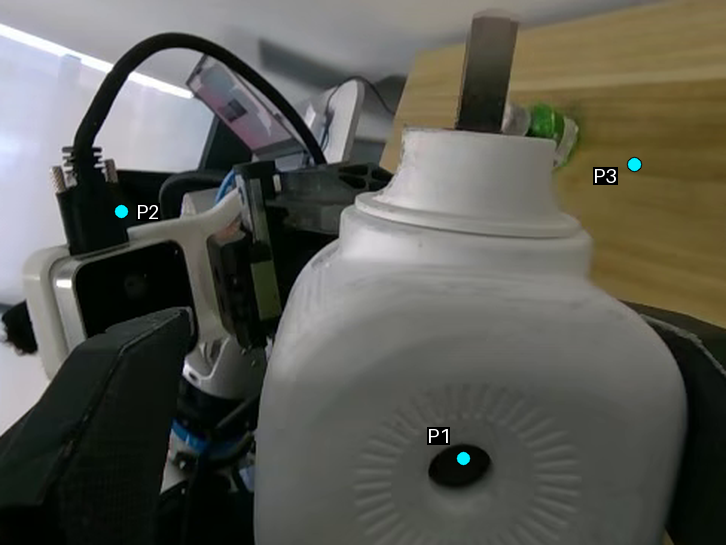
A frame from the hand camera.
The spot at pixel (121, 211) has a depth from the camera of 7.4 in.
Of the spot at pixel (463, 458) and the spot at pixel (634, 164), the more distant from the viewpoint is the spot at pixel (634, 164).
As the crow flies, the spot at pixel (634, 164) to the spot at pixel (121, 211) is 13.2 in.
